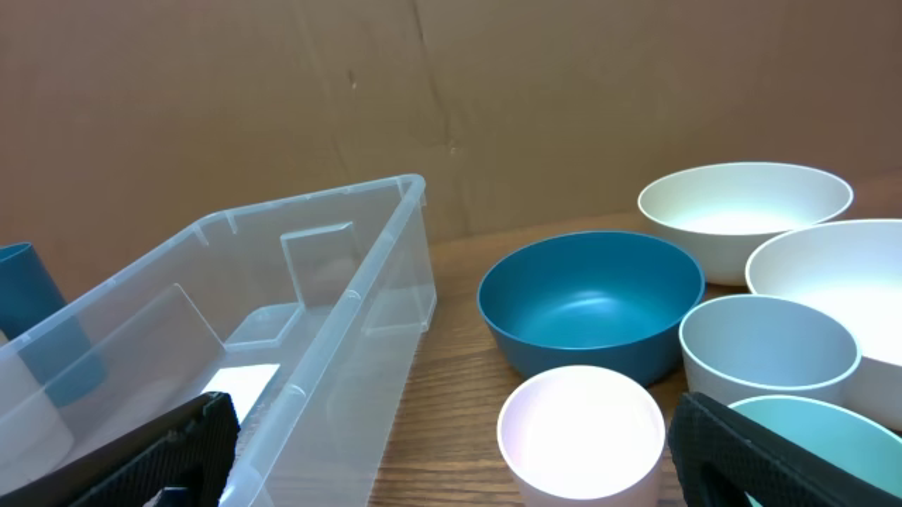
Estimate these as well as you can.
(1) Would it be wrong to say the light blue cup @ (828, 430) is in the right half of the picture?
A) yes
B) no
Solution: B
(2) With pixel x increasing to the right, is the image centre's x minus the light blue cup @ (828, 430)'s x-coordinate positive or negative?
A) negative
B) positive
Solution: A
